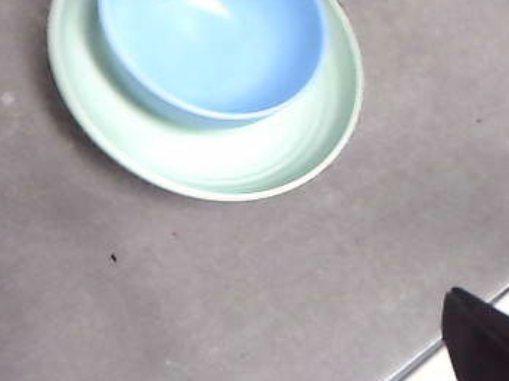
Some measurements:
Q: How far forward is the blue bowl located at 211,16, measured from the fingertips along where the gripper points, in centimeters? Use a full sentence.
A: Looking down the gripper's axis, the fingertips are behind the blue bowl located at 211,16 by 38.0 centimeters.
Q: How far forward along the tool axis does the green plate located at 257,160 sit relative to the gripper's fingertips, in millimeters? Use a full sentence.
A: The forward distance from the fingertips along the gripper's axis to the green plate located at 257,160 is 313 millimeters.
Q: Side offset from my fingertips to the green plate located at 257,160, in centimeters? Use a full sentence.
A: Lining my fingers up with the green plate located at 257,160 takes a sideways move of 3.9 centimeters to the right.
